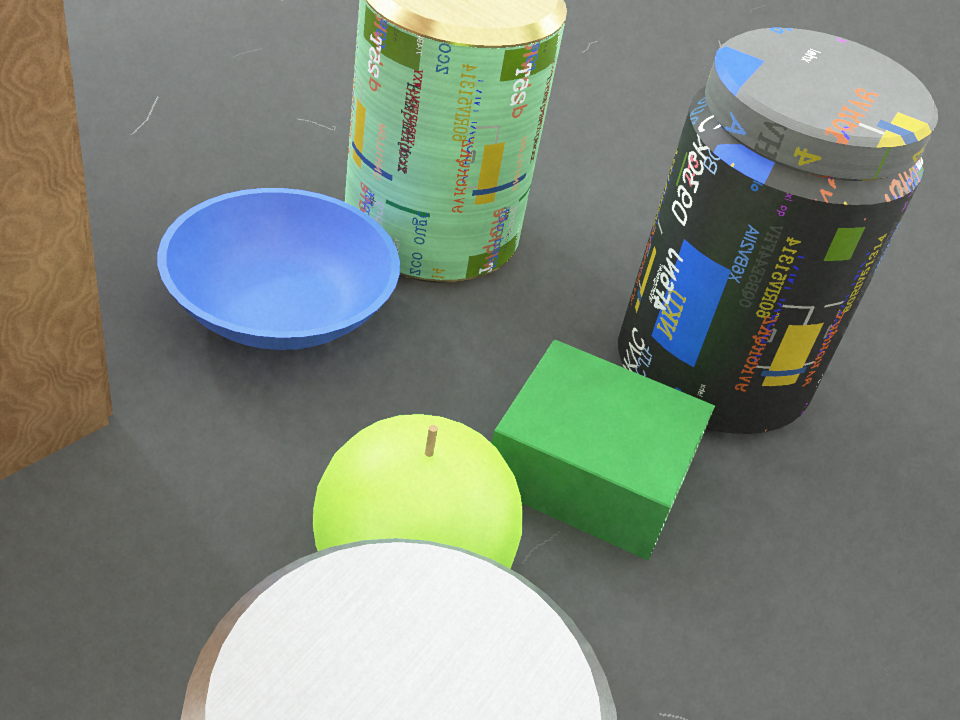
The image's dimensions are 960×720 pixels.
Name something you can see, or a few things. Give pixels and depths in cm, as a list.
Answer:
- bowl (278, 267): 42.5 cm
- block (600, 446): 34.7 cm

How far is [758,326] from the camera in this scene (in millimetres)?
358

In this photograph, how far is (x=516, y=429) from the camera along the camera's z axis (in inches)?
13.68

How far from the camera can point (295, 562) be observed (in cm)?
20.4

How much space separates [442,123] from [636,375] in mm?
111

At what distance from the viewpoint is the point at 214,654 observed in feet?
0.61

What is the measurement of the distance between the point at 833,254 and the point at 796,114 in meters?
0.05

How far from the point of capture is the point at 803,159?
12.58 inches

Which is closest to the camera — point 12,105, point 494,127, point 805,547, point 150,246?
point 12,105

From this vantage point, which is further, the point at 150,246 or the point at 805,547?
the point at 150,246

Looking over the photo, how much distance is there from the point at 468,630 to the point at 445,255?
0.25 metres

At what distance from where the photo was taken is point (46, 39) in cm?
26.5

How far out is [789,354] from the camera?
0.37 meters

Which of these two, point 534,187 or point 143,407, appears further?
point 534,187

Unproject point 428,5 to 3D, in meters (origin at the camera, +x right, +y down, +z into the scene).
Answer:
(-0.017, -0.120, 0.372)

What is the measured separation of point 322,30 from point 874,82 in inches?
12.81

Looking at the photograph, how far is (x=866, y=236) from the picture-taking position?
1.106ft

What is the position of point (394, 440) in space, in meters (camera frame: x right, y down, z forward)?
(-0.023, 0.022, 0.301)
